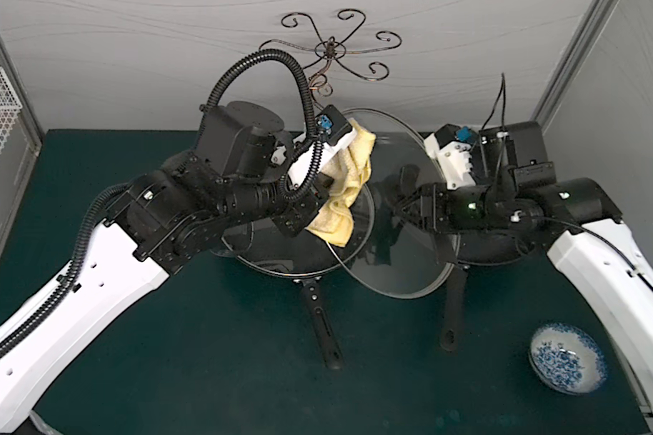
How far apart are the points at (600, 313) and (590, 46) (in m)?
0.763
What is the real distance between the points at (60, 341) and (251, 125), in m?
0.235
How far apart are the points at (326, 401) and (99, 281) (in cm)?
55.4
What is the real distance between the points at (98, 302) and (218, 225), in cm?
11.9
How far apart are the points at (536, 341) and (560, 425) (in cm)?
12.7
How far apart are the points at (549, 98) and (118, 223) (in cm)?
107.4
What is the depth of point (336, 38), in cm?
94.1
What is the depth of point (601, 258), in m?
0.492
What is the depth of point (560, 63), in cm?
112.0
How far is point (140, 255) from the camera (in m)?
0.429
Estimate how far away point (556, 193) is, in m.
0.533
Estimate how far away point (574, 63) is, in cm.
109.0
